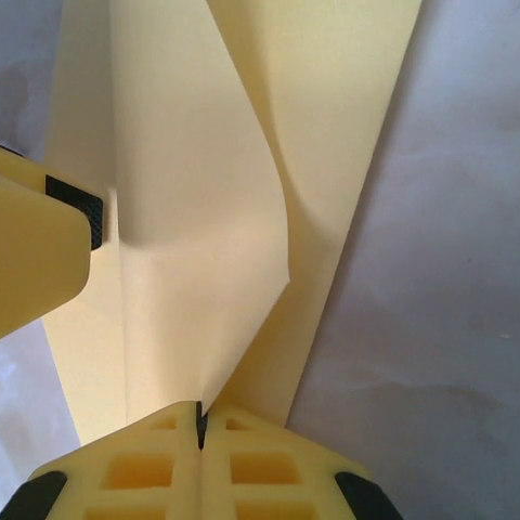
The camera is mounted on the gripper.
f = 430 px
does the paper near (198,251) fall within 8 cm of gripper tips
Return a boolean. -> True
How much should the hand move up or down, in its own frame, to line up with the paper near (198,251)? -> Up by 3.4 cm
